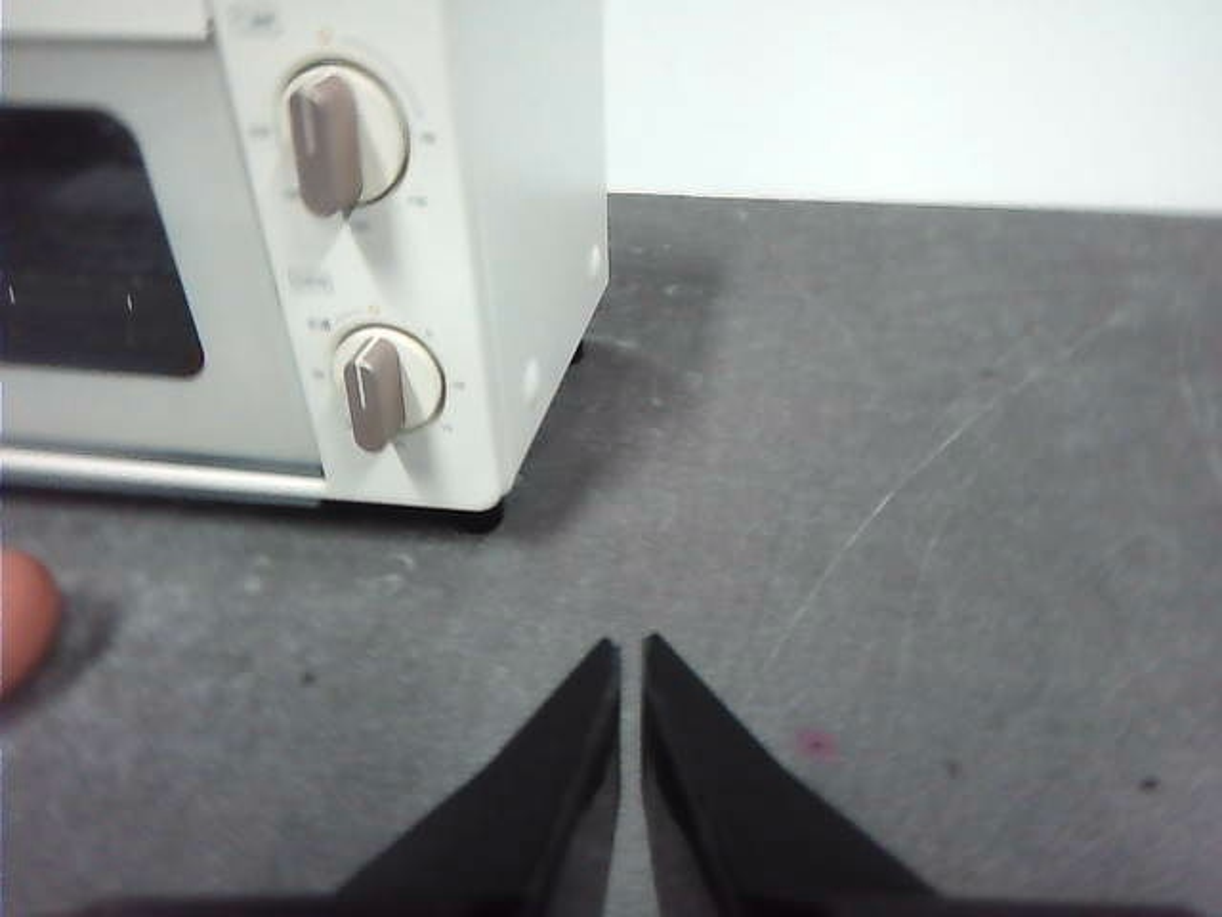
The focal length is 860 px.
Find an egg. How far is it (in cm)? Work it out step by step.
Position in the image: (31, 600)
Edges: (30, 556), (30, 675)
Size in the image = 675 - 556 = 119 px
Actual size ≈ 3.8 cm
Depth = focal length * actual size / size in the image = 860 * 3.8 / 119 = 27.5 cm
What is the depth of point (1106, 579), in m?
0.30
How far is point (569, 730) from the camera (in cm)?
9.2
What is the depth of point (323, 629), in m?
0.29
